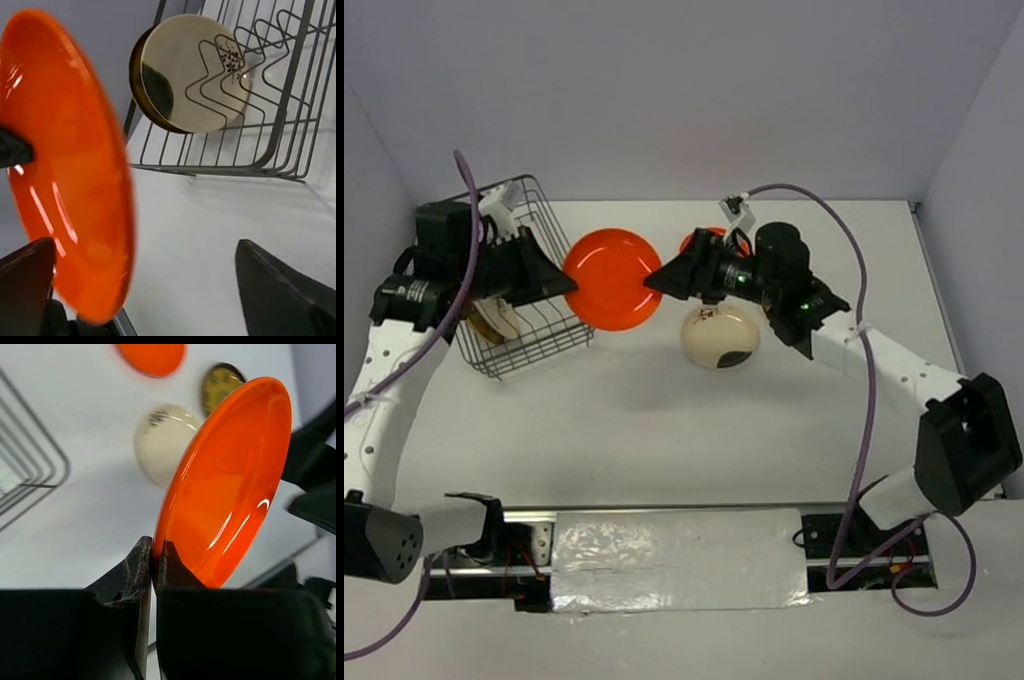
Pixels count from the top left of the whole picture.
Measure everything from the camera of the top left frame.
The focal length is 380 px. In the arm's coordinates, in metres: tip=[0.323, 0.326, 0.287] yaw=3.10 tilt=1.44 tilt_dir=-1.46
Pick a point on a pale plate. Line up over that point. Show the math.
Pale plate: pixel (190, 72)
Going straight down, the gripper lands at: (143, 246)
Offset right in the image ≈ -0.125 m, ignoring height (the point only appears right of the landing spot because of the viewpoint)
Offset up in the image ≈ 0.312 m
Image right, in the arm's axes = (cos(yaw), sin(yaw)) = (cos(3.10), sin(3.10)) = (-0.999, 0.042)
Image up, in the arm's axes = (-sin(yaw), cos(yaw)) = (-0.042, -0.999)
Move = offset right × image right + offset up × image up = -0.125 × (-0.999, 0.042) + 0.312 × (-0.042, -0.999) = (0.112, -0.317) m
Goal = tip + move = (0.323, 0.326) + (0.112, -0.317) = (0.435, 0.009) m
Distance to move = √(0.112² + (-0.317)²) = 0.336 m
Lined up to begin with (within 0.02 m)? 0.336 ≥ 0.02, so no
